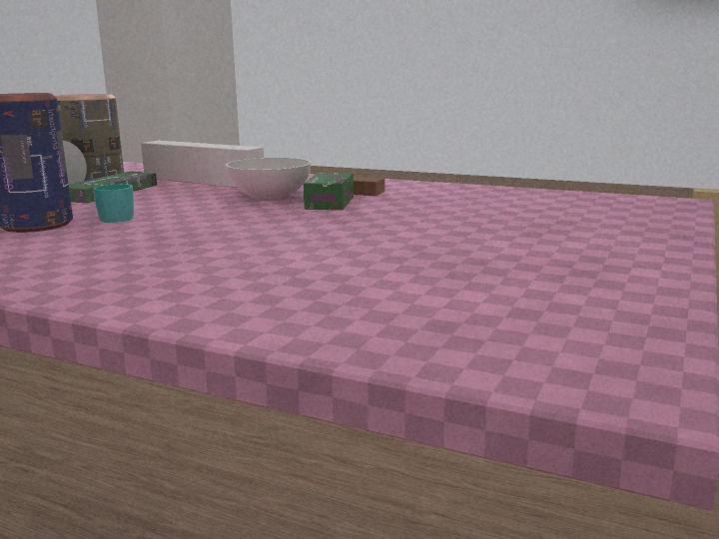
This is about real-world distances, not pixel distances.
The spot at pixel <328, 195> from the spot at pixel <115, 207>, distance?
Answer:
approx. 0.208 m
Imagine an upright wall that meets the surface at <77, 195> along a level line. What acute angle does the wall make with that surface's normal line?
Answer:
approx. 90°
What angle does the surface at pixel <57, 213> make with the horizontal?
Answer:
approx. 90°
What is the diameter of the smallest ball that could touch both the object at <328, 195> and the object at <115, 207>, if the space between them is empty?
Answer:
approx. 0.168 m
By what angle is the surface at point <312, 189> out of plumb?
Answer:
approx. 1°
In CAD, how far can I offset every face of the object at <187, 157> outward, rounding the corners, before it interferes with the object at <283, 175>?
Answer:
approx. 0.016 m
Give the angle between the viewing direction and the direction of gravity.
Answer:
approx. 73°
